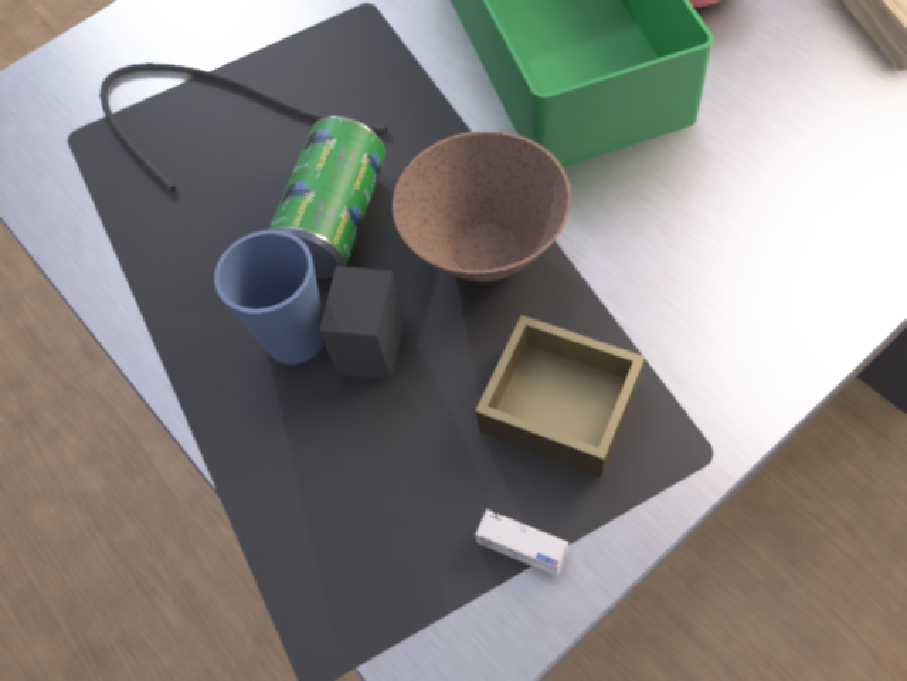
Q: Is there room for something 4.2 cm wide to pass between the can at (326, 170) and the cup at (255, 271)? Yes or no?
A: No
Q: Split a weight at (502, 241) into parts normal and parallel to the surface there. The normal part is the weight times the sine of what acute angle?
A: 90 degrees
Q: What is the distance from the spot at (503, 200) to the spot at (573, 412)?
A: 19.1 cm
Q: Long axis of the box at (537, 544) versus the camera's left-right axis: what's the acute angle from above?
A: 24 degrees
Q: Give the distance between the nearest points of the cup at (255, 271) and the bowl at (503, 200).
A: 6.9 cm
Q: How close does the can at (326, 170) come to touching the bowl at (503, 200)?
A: 4.3 cm
